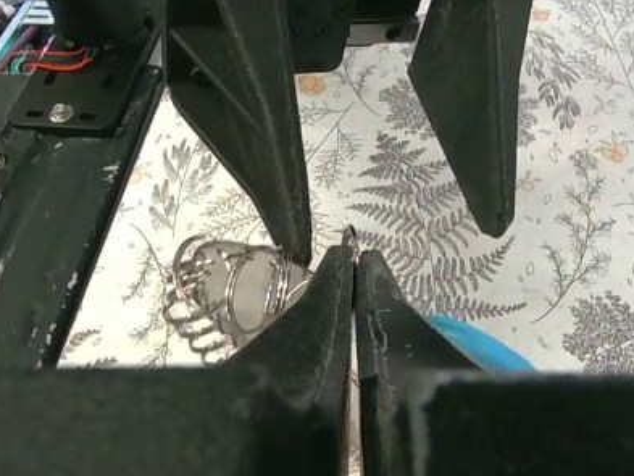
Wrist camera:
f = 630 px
The surface at column 626, row 26 — depth?
A. 453mm
B. 296mm
Answer:
A.
How do the surface at column 115, row 36 and the surface at column 292, row 176 compare, which is closer to the camera?
A. the surface at column 292, row 176
B. the surface at column 115, row 36
Answer:
A.
How much distance lies between the surface at column 429, row 192 and the surface at column 426, row 331, point to point?
A. 181mm
B. 74mm
C. 116mm
D. 283mm
Answer:
D.
Range to the surface at column 426, row 331?
A. 340mm
B. 95mm
C. 223mm
D. 146mm
Answer:
B.
Estimate the real-world distance between the surface at column 116, row 94 and the surface at column 97, row 99. A rough figure will do.
Answer:
12mm
How far off is the surface at column 97, row 99 from whoever took this picture?
A. 413mm
B. 49mm
C. 99mm
D. 202mm
Answer:
A.
I need to know if the surface at column 429, row 192 is closer than 580mm to the camera.
A. Yes
B. No
Answer:
A.
